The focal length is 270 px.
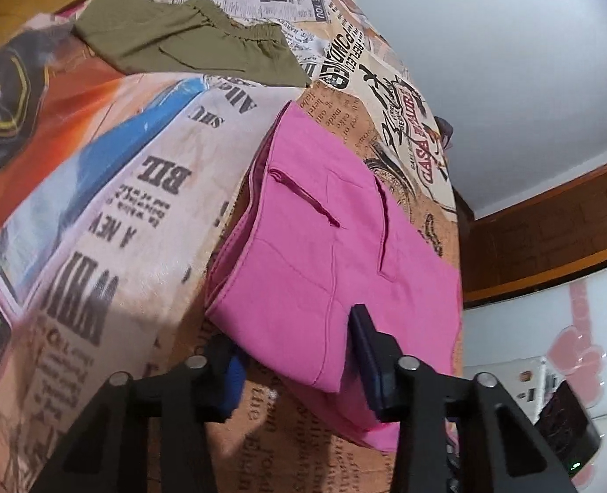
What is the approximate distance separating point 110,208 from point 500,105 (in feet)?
6.269

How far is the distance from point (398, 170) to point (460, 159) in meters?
1.800

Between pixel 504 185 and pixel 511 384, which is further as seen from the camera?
pixel 504 185

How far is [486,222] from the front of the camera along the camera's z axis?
6.439 ft

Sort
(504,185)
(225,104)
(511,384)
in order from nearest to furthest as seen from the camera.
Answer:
1. (225,104)
2. (511,384)
3. (504,185)

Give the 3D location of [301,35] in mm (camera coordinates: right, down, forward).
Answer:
(-4, -394, 392)

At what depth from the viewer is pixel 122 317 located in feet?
0.283

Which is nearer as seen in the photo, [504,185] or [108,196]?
[108,196]

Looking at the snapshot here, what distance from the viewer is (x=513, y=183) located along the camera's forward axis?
1692 mm

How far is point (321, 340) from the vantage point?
9.9cm

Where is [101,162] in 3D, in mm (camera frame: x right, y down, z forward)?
(-109, -45, 110)

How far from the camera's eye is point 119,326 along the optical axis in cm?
8.4

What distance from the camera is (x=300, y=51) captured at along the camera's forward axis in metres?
0.358

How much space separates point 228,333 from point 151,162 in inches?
3.99

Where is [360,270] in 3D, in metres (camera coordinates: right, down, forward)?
(0.029, 0.012, 0.136)

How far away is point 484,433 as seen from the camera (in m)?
0.044

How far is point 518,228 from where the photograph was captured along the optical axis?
1.665 m

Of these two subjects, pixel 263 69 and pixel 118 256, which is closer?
pixel 118 256

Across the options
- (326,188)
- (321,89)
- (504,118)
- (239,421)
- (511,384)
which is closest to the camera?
(239,421)

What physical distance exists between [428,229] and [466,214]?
86.57 inches

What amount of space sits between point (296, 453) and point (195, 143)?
17.4 cm

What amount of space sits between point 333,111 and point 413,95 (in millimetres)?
424

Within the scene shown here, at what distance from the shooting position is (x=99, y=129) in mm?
146
